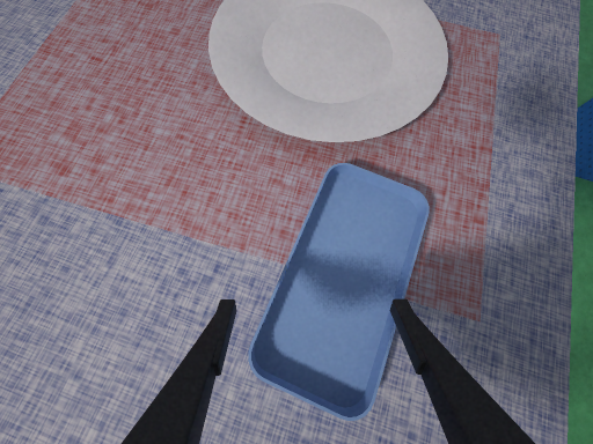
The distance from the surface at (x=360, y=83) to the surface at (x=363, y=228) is 5.2 in.
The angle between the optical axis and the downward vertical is 17 degrees.
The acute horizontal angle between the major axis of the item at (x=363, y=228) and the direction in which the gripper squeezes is 67 degrees.
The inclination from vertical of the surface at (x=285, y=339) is 90 degrees.
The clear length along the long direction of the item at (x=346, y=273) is 6.0 in.
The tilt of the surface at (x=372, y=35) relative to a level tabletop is 0 degrees.
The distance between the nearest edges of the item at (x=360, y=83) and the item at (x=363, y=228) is 0.7 in.
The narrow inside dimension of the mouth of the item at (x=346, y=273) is 3.0 in.
